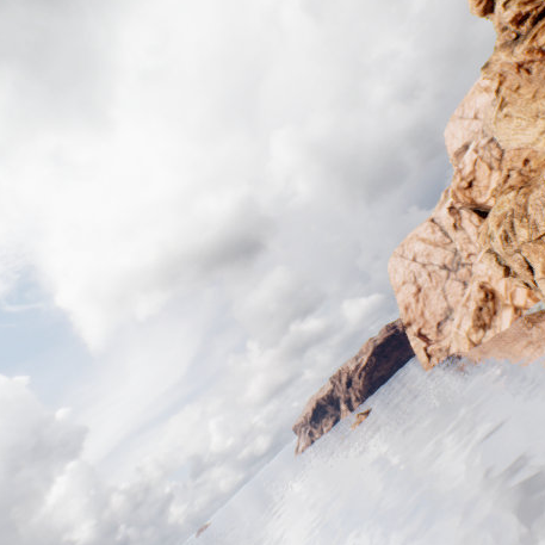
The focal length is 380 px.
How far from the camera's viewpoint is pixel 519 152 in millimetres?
67508

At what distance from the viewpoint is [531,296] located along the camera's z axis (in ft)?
217

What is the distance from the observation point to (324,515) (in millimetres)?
58565

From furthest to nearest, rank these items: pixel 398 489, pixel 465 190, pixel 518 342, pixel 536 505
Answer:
pixel 465 190 → pixel 518 342 → pixel 398 489 → pixel 536 505

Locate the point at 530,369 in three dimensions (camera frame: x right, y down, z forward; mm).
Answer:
(26980, 9965, 43250)

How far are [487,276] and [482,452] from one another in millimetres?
47123

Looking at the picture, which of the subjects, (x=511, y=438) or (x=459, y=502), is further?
(x=511, y=438)

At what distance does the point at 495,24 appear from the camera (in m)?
44.9

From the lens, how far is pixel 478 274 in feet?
253

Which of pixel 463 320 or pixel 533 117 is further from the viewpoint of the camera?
pixel 463 320

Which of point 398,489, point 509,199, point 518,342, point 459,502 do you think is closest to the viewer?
point 459,502

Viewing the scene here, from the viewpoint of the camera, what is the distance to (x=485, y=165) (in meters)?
73.2

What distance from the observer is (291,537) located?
6342cm

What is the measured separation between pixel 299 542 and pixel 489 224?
2159 inches

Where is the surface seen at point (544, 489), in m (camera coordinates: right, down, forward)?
(15.82, 12.61, 24.52)

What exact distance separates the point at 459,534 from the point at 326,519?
34.0 m

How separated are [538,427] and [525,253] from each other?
31.2 metres

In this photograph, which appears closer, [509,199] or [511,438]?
[511,438]

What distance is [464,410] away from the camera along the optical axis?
160 ft

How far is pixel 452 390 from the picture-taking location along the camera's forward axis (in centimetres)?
6161

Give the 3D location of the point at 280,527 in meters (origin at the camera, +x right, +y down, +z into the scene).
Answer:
(1.18, 48.66, 76.69)

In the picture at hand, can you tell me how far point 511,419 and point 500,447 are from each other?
13.7ft

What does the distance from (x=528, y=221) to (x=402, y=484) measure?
3844 cm
